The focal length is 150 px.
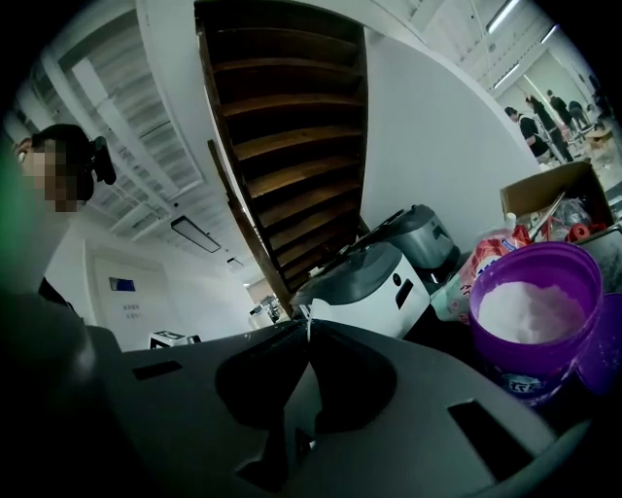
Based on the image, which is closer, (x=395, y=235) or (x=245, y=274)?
(x=395, y=235)

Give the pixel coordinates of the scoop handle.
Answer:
(308, 326)

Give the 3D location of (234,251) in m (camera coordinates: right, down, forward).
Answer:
(-2.028, 0.123, 3.771)

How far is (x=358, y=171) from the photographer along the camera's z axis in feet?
4.882

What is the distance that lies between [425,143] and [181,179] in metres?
2.252

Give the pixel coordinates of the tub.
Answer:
(535,315)

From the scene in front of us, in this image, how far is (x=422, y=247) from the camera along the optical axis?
834 mm

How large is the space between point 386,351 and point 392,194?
5.403 feet

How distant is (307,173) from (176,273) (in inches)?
92.41

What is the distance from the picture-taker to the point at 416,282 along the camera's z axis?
1.933 feet

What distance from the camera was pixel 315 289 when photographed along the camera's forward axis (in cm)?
63.3

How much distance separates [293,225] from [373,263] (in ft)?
3.545

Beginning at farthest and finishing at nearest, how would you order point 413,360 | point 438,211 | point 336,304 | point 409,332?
point 438,211, point 336,304, point 409,332, point 413,360

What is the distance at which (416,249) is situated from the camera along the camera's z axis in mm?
855

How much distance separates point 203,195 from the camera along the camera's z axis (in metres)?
1.563

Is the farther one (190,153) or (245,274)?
(245,274)

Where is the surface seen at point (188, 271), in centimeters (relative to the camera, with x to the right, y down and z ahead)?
(-212.3, 43.9, 213.5)

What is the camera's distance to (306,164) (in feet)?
3.822

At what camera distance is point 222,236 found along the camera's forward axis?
108.98 inches
